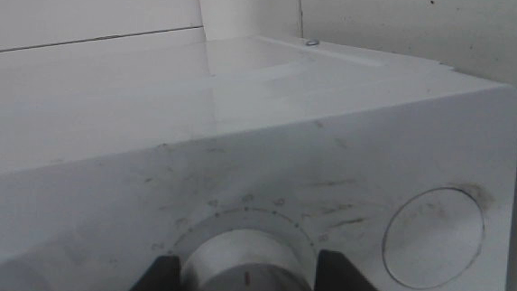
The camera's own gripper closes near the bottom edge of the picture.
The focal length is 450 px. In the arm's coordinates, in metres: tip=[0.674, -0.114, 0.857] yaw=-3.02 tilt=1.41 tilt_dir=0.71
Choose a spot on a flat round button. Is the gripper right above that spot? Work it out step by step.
Flat round button: pixel (432, 239)
Going straight down, the gripper lands at: (246, 288)
Error right in the image ≈ -0.010 m, ignoring height (the point only appears right of the landing spot because of the viewpoint)
Error up in the image ≈ -0.012 m, ignoring height (the point only appears above the landing spot because of the viewpoint)
Image right, in the arm's axes = (cos(yaw), sin(yaw)) = (cos(-3.02), sin(-3.02)) = (-0.993, -0.121)
Image up, in the arm's axes = (-sin(yaw), cos(yaw)) = (0.121, -0.993)
Move = error right · image right + error up · image up = -0.010 · (-0.993, -0.121) + (-0.012) · (0.121, -0.993) = (0.008, 0.013) m
New position = tip + move = (0.674, -0.114) + (0.008, 0.013) = (0.682, -0.101) m
Distance to move = √(0.008² + 0.013²) = 0.015 m
Lined up (within 0.02 m)? 0.015 < 0.02, so yes
